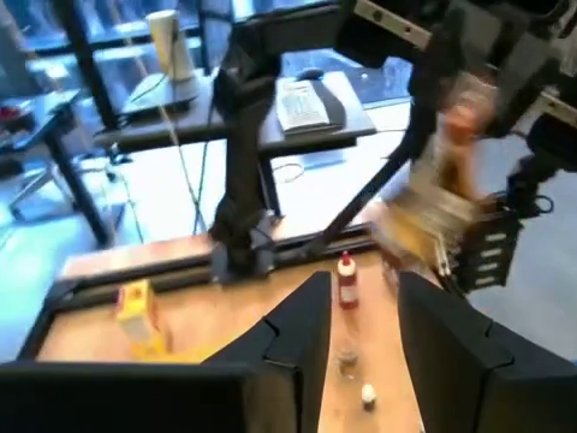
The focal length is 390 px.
### Camera distance of pixel column 176, row 215?
243 centimetres

### depth check: the packet located at column 441, row 197 beyond pixel column 82, row 350?
No

### camera to pixel column 286, row 141 distance pls
113 centimetres

### What's the camera's distance to pixel column 70, row 160?
209 centimetres

### Relative to the camera, is pixel column 374, row 285 farther off than pixel column 558, row 319?
No

### What's the straight distance from pixel column 558, row 319 over to the packet located at column 441, row 197?
182 centimetres

